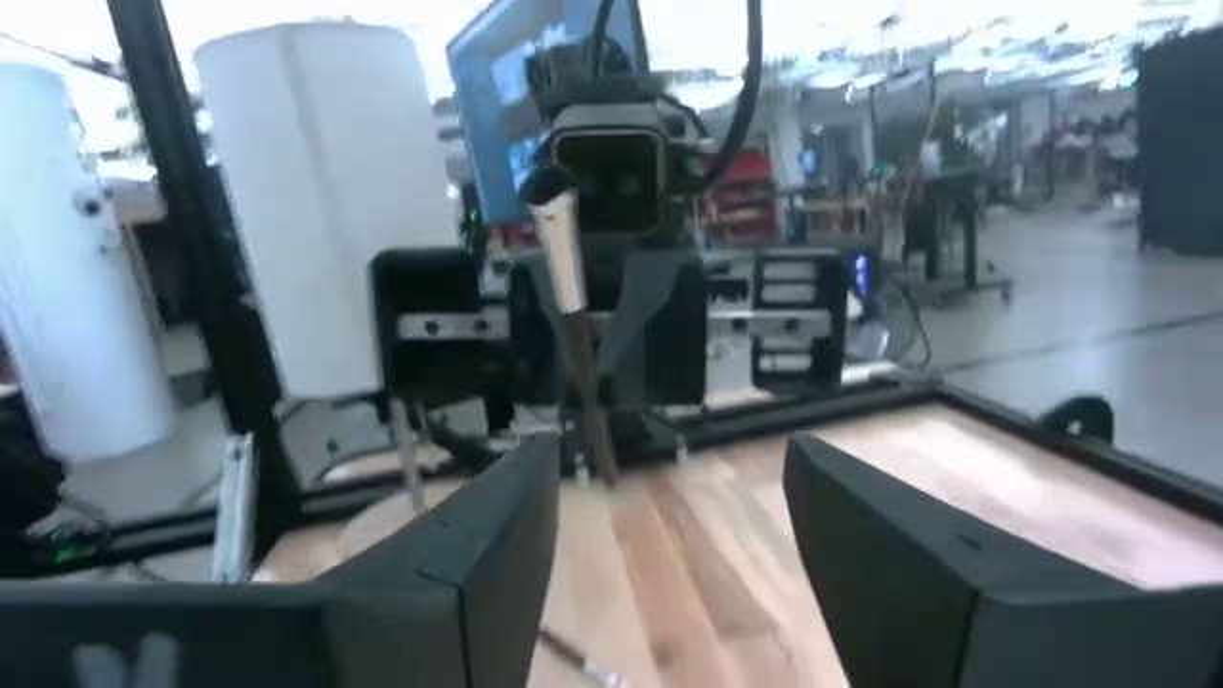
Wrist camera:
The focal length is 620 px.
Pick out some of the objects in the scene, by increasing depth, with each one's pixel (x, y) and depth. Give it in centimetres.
white cylinder: [327, 146], 40.4 cm
computer monitor: [503, 129], 126.9 cm
white cylinder: [77, 335], 345.5 cm

